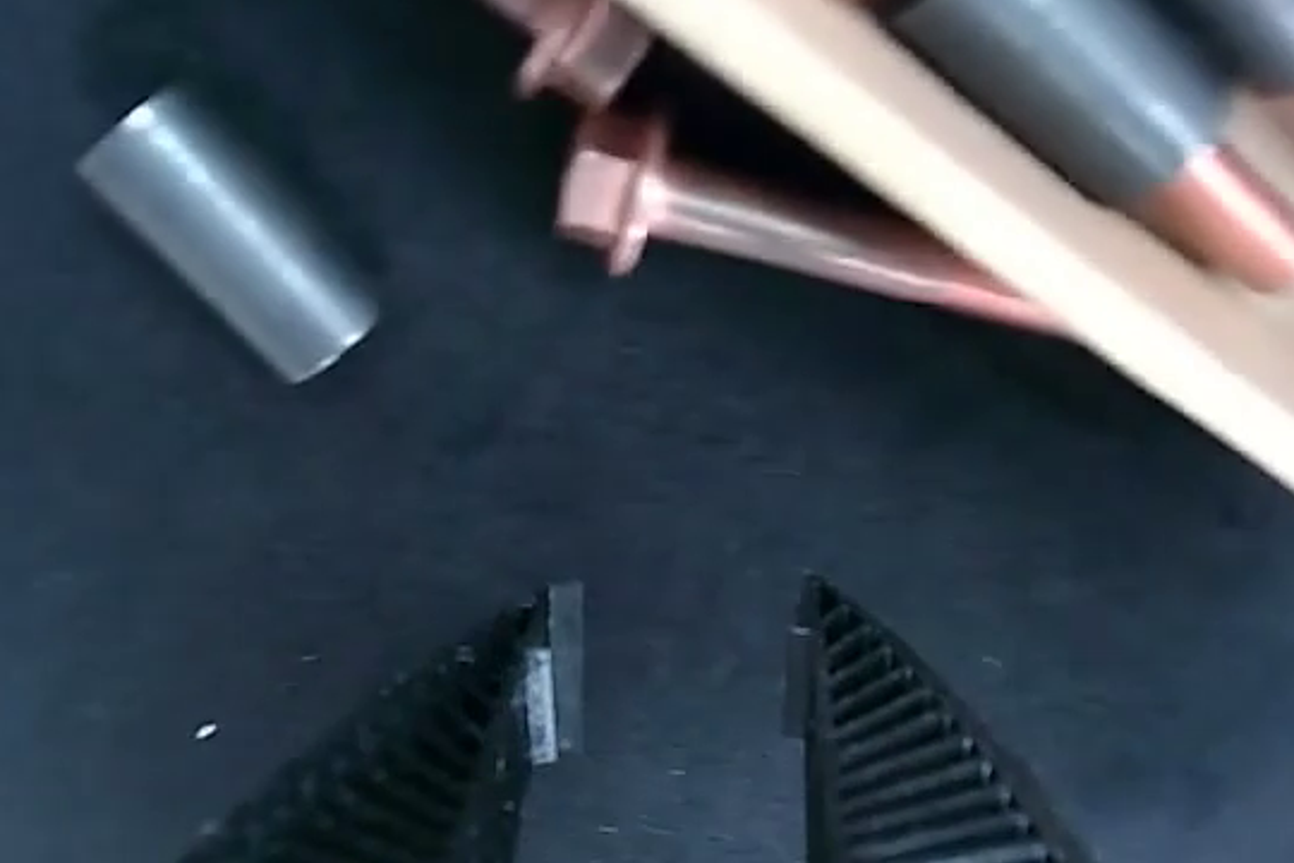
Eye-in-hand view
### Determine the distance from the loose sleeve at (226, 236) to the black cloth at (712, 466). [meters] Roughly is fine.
~0.07 metres.

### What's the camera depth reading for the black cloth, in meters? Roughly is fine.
~0.15 metres.

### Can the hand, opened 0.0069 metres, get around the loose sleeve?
No.

